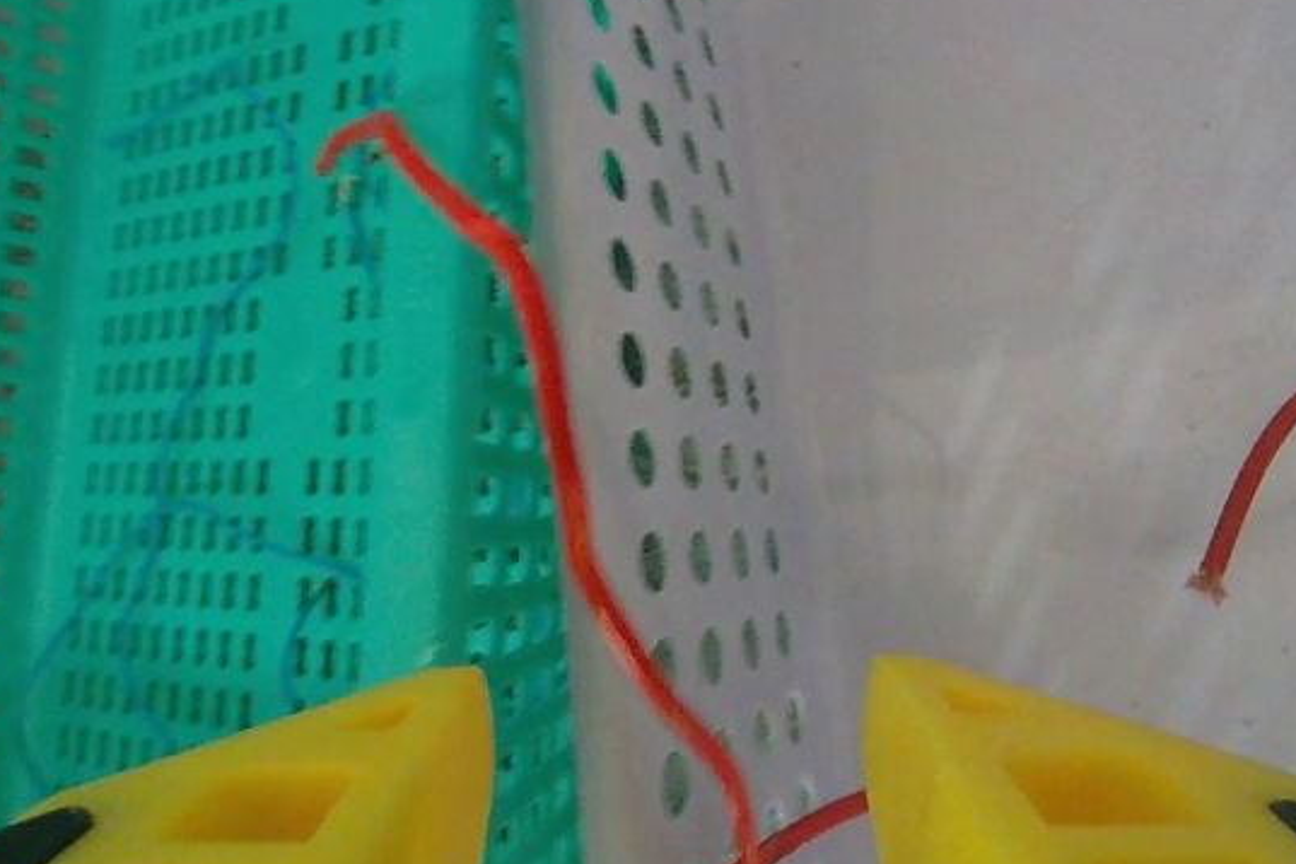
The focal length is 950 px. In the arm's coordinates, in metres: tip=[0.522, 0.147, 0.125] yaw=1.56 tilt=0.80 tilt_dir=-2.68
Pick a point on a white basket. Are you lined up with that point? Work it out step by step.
White basket: pixel (1051, 131)
Spot straight below the gripper: (896, 645)
Error right in the picture ≈ 0.039 m
Error up in the picture ≈ 0.095 m
Picture right, in the arm's axes = (cos(yaw), sin(yaw)) = (cos(1.56), sin(1.56)) = (0.011, 1.000)
Picture up, in the arm's axes = (-sin(yaw), cos(yaw)) = (-1.000, 0.011)
Move = error right * picture right + error up * picture up = 0.039 * (0.011, 1.000) + 0.095 * (-1.000, 0.011) = (-0.095, 0.040) m
Goal = tip + move = (0.522, 0.147) + (-0.095, 0.040) = (0.427, 0.187) m
Length of the move = sqrt((-0.095)^2 + 0.040^2) = 0.103 m
Lined up (within 0.02 m)? 0.103 >= 0.02, so no
